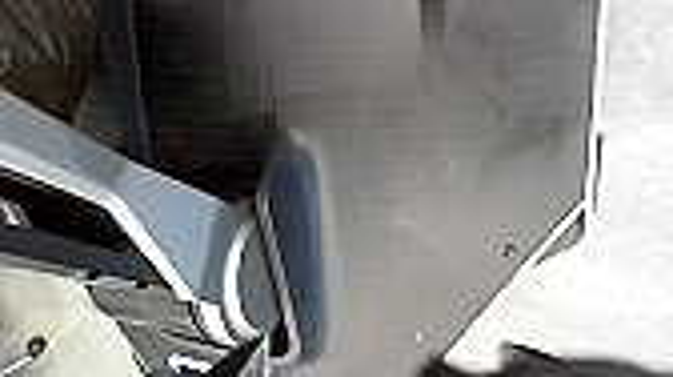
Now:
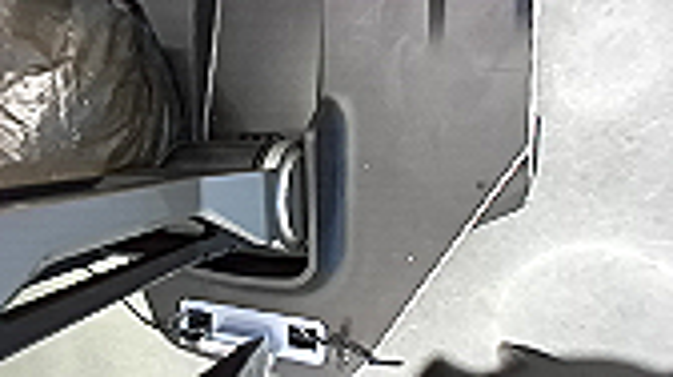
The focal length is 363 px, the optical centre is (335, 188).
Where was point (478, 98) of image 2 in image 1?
[506, 124]
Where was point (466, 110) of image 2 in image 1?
[487, 143]
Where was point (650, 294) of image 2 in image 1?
out of view
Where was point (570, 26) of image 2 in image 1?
out of view
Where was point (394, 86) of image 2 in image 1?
[375, 110]
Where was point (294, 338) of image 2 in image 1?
out of view
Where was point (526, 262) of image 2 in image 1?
[574, 250]
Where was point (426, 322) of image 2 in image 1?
hidden
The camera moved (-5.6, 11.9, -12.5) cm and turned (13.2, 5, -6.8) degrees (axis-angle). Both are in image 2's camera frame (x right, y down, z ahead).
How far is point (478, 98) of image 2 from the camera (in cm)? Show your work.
Same point in image 1: (506, 124)
Lens distortion: small
Corrected for the turn = (506, 124) rotated by (-13.2, -5, 6.8) degrees = (469, 227)
Parallax in y = 227 - 98 = 129 px
Pixels from centre = 227 - 188 = 39 px
Depth = (focal length * move down - pixels from centre * move ahead) / parallax = (363 * 11.9 - 39 * (-12.5)) / 129 = (4319.7 - (-487.5)) / 129 = 4807.2 / 129 = 37.3 cm
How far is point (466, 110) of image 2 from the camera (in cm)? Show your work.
Same point in image 1: (487, 143)
Lens distortion: small
Corrected for the turn = (487, 143) rotated by (-13.2, -5, 6.8) degrees = (451, 243)
Parallax in y = 243 - 110 = 133 px
Pixels from centre = 243 - 188 = 55 px
Depth = (focal length * move down - pixels from centre * move ahead) / parallax = (363 * 11.9 - 55 * (-12.5)) / 133 = (4319.7 - (-687.5)) / 133 = 5007.2 / 133 = 37.6 cm
